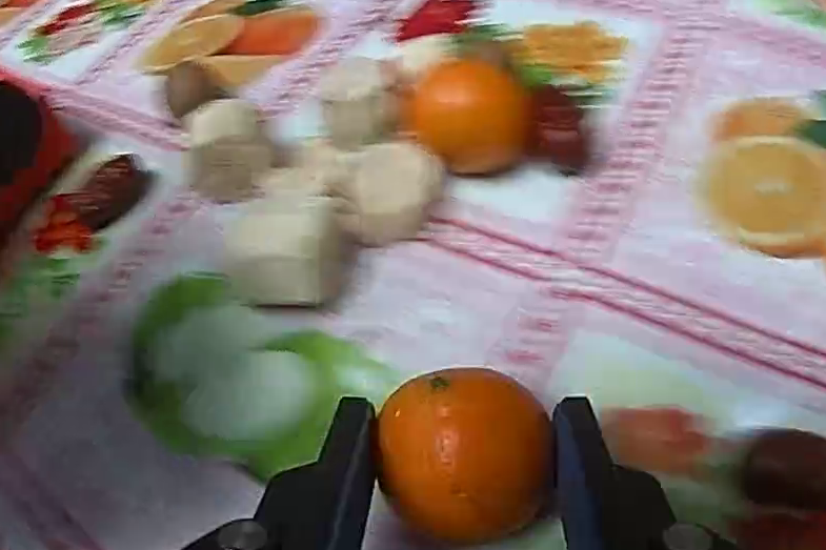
Query: Can the hand, opened 7 cm, get around the orange at pixel x=464, y=438?
Result: yes
